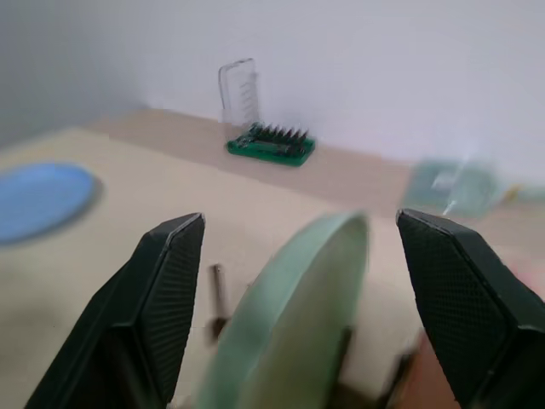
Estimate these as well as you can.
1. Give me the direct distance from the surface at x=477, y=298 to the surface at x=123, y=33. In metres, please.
0.939 metres
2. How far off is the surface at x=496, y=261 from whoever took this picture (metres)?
0.067 metres
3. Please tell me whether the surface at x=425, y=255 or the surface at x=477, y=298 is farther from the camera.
the surface at x=425, y=255
